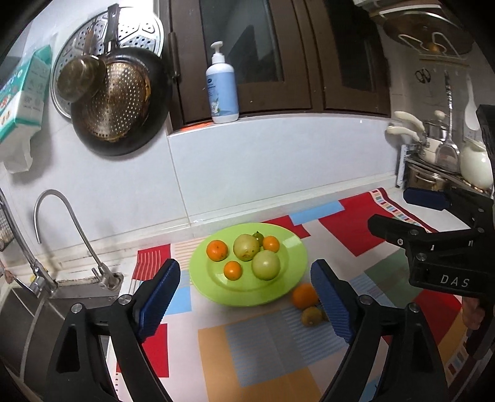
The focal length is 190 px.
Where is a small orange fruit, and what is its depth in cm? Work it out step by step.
Location: (217, 250)
Edges: (209, 243), (224, 258)
Size in the image = √((224 − 209)² + (258 − 243)²) = 21 px
Physical size ≈ 4.1 cm
Depth = focal length × physical size / size in the image = 190 × 4.1 / 21 = 37.1 cm
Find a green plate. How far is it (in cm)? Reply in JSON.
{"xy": [248, 291], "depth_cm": 28.4}
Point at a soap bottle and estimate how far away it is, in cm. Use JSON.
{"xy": [220, 79], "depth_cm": 31.1}
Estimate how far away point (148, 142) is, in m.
0.327
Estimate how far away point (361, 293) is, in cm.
24.3
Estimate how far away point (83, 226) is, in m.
0.354
